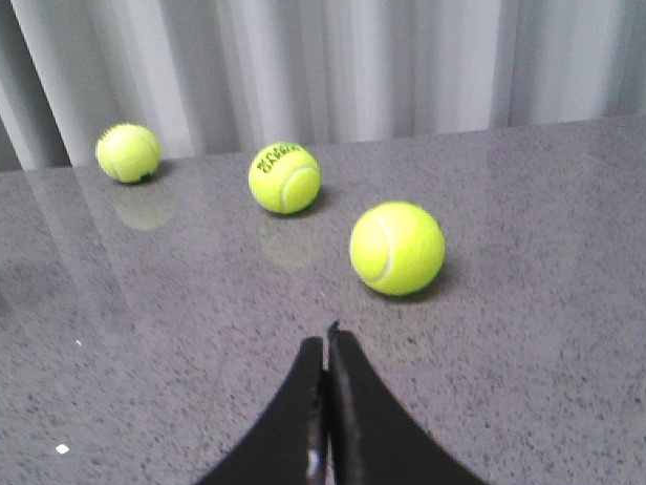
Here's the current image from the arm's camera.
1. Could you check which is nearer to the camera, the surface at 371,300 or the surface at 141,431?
the surface at 141,431
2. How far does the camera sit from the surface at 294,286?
40.3 centimetres
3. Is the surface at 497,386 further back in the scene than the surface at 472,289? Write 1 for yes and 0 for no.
0
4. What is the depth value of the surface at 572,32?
60.8 centimetres
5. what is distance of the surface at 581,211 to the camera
45.6 centimetres
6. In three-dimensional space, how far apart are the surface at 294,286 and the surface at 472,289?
13.4 centimetres
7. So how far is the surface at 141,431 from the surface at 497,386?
20.7 centimetres
